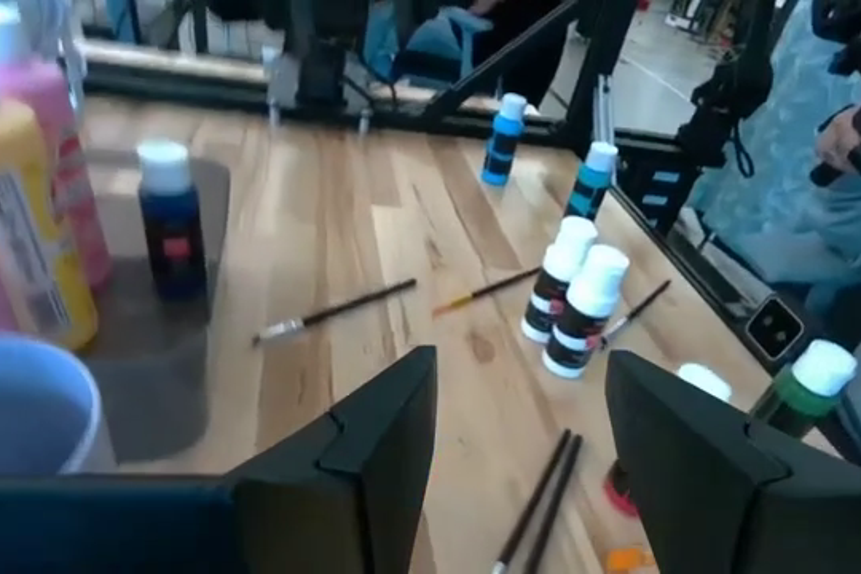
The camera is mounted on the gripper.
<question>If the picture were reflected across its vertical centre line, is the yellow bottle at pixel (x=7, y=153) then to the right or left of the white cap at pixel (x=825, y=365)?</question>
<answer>right</answer>
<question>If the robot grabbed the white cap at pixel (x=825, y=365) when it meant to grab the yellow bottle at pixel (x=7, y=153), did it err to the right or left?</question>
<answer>right</answer>
